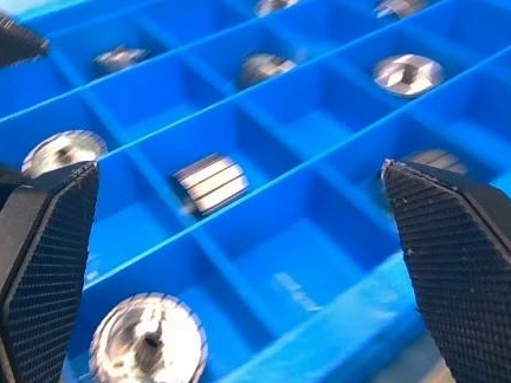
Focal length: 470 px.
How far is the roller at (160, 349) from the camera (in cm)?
14.5
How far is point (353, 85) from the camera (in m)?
0.219
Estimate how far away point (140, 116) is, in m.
0.249
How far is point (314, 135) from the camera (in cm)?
23.6
